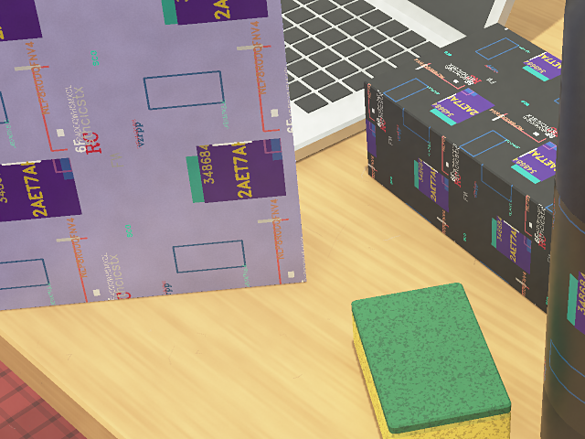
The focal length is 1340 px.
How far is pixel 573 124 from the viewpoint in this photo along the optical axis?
0.503 m

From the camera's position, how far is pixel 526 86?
0.753 meters

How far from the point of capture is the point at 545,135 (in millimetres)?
715

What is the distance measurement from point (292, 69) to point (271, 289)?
0.203 metres

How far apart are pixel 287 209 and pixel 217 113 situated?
7.1 cm

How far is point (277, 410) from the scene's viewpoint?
0.668 m

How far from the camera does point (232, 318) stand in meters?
0.722

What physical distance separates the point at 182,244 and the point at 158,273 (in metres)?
0.024

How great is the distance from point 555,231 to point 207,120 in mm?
200

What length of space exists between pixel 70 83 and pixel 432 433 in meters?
0.241

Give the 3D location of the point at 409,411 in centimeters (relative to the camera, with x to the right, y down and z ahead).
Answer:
(5.4, 8.9, 62.1)

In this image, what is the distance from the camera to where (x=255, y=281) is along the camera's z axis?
0.738 metres

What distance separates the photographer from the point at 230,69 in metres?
0.652

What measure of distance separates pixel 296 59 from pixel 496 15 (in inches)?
5.33

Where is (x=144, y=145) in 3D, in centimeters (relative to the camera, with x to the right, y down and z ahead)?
(-7.4, -3.7, 67.8)

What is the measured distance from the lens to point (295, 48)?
2.982 feet

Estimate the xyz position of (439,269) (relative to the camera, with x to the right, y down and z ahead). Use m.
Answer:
(0.081, 0.028, 0.740)

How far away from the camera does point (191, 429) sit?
662 millimetres
